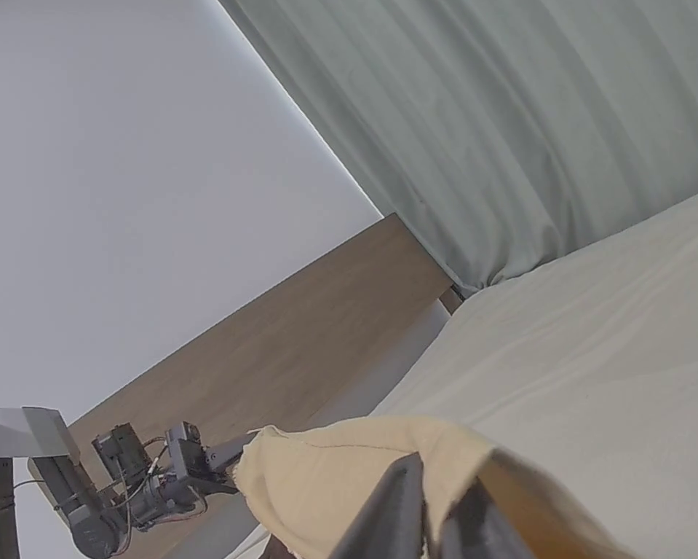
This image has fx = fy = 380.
farther from lens, the spot at pixel (180, 113) or the spot at pixel (172, 506): The spot at pixel (180, 113)
farther object (the spot at pixel (579, 171) | the spot at pixel (449, 339)): The spot at pixel (449, 339)
the spot at pixel (361, 81) z distance from camera: 135 centimetres
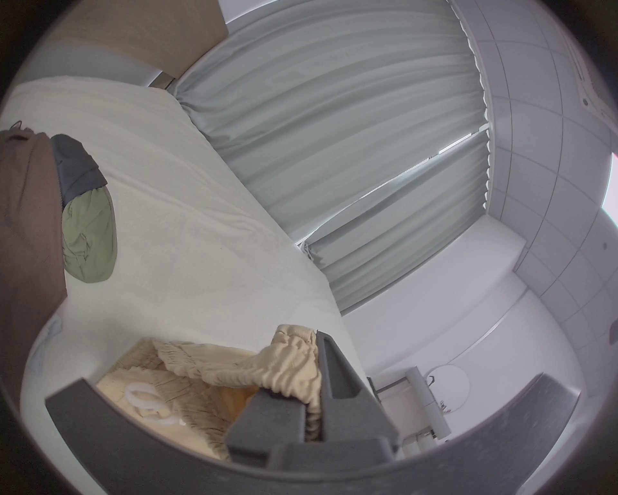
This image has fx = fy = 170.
farther from lens, the spot at pixel (417, 274) or the spot at pixel (386, 113): The spot at pixel (417, 274)
farther object (the spot at pixel (285, 318) | the spot at pixel (455, 245)): The spot at pixel (455, 245)
the spot at pixel (261, 342) z distance from camera: 38 centimetres
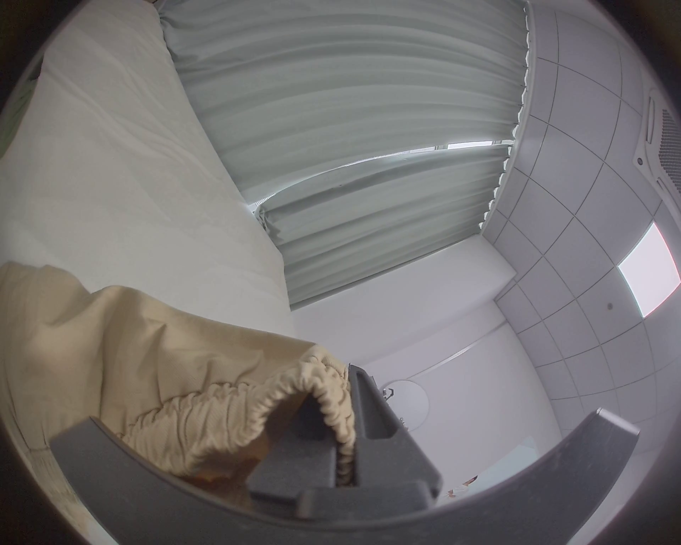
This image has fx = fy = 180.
farther from lens, the spot at pixel (309, 274) or the spot at pixel (394, 350): The spot at pixel (394, 350)
farther object (the spot at pixel (456, 353) | the spot at pixel (365, 218)): The spot at pixel (456, 353)
the spot at pixel (412, 174) z distance from camera: 125 centimetres
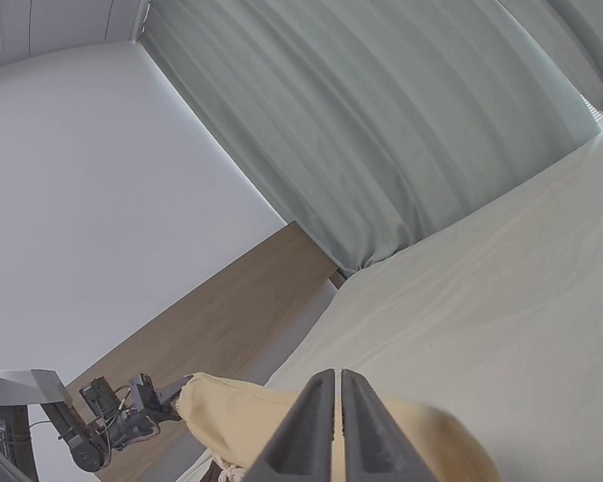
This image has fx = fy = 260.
farther from lens, the spot at pixel (201, 241) or the spot at pixel (297, 235): The spot at pixel (297, 235)
the spot at pixel (316, 133) z distance from camera: 123 centimetres
